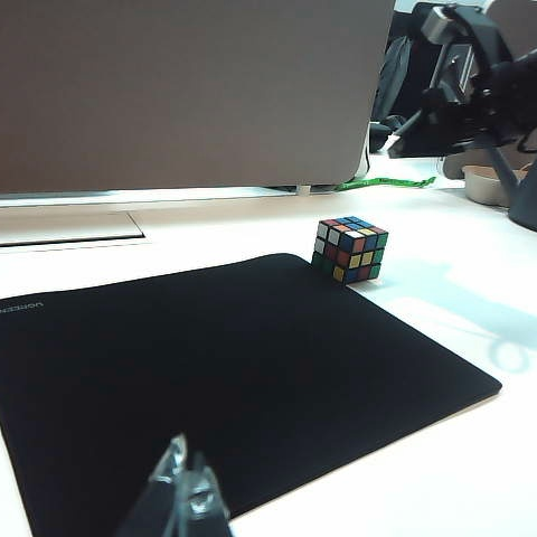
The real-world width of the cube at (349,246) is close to 7.5 centimeters.
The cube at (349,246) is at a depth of 54.6 centimeters.
